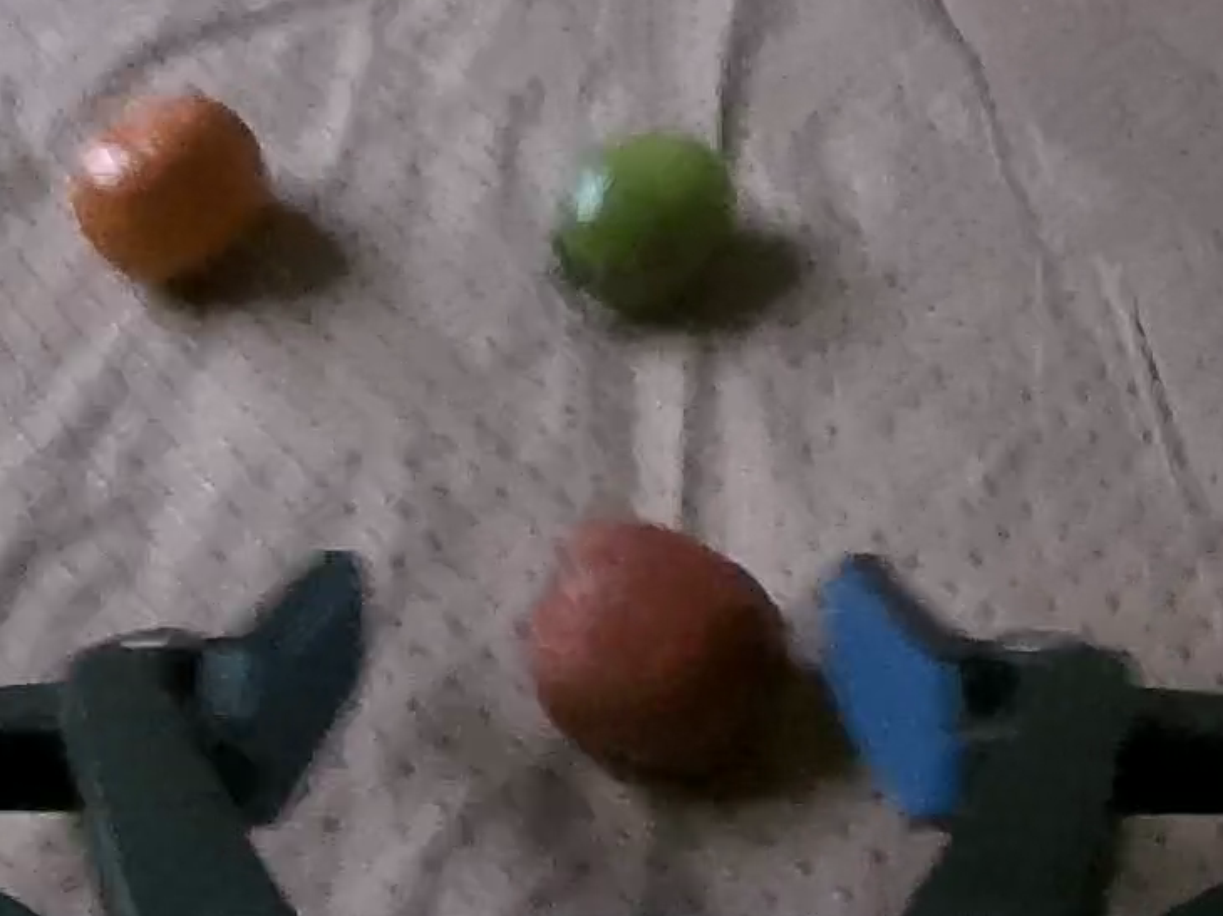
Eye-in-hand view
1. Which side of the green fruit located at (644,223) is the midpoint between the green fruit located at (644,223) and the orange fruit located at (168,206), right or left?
left
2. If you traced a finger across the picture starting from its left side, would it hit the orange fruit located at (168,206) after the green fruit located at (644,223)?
no
